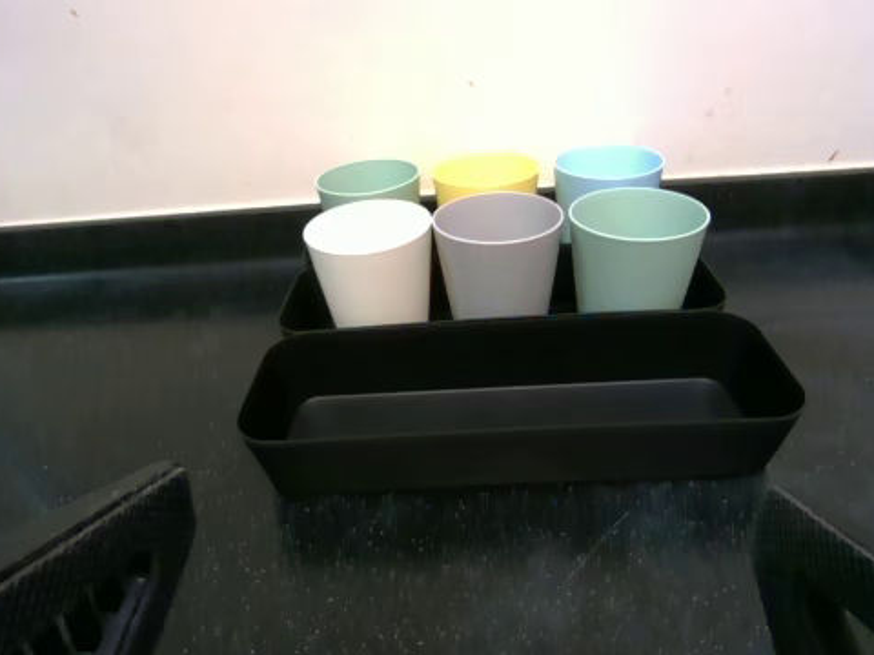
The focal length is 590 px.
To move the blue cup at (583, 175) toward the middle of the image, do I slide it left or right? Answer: left
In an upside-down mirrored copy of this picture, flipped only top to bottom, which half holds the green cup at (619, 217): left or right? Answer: right
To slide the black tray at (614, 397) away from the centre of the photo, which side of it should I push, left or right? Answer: left
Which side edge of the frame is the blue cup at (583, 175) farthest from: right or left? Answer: left
